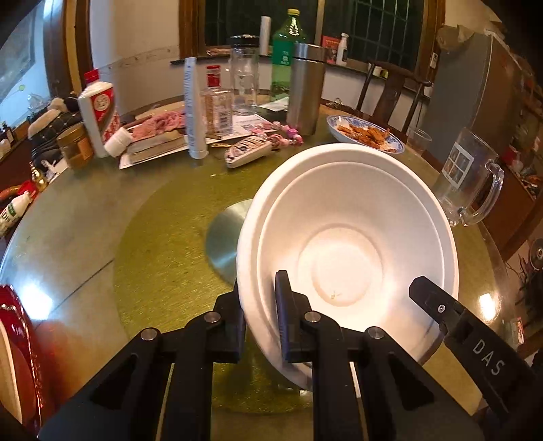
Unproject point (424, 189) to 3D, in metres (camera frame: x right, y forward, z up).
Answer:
(0.120, 0.119, 0.025)

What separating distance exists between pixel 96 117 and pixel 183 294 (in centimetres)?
35.8

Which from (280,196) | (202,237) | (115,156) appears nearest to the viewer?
(280,196)

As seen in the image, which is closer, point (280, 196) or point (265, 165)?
point (280, 196)

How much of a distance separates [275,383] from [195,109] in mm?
323

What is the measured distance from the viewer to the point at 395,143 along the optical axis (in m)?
0.374

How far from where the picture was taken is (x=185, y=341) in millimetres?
62

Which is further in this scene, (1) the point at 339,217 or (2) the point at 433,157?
(2) the point at 433,157

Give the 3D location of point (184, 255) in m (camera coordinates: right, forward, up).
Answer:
(-0.077, 0.200, -0.033)

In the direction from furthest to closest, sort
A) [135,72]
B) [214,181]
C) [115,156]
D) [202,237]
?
1. [135,72]
2. [115,156]
3. [214,181]
4. [202,237]

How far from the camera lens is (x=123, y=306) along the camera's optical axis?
15.7cm

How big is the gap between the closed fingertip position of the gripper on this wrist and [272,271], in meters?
0.013

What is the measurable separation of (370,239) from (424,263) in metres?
0.051

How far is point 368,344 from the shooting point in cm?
5.9

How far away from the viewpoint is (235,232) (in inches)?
8.56

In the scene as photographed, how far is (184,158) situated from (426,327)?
36.9 centimetres

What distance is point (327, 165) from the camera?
0.135 m

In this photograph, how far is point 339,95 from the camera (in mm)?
1214

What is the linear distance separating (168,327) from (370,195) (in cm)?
19.9

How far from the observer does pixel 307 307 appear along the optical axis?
85 millimetres

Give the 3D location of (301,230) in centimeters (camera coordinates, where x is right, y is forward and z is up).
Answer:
(2.9, 14.7, -0.5)

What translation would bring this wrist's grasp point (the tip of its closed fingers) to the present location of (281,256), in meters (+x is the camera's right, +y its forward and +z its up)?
(0.013, 0.003, 0.012)

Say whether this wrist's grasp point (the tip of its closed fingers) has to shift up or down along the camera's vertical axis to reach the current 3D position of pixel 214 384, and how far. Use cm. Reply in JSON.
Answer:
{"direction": "down", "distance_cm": 9.1}

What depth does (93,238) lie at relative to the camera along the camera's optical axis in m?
0.224

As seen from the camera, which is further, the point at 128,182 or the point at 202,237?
the point at 128,182

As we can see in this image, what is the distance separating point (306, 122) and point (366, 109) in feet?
3.954

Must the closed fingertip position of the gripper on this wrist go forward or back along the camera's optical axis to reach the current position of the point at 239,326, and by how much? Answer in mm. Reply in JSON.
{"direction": "back", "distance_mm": 54}
